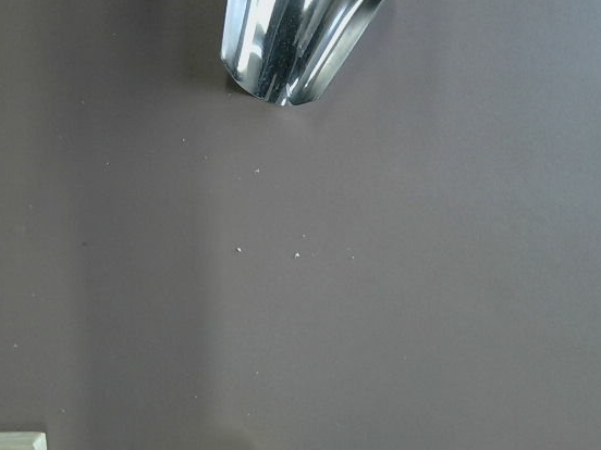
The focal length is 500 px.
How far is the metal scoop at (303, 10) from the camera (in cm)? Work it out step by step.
True span ≈ 8.7 cm
Edge pixels: (227, 0), (369, 20)
Apparent span = √((369 - 227)² + (20 - 0)²) = 143 px
Distance = focal length · true span / apparent span = 500 · 8.7 / 143 = 30.4 cm
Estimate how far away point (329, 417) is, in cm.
34.9
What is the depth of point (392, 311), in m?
0.342
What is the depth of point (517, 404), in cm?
34.5
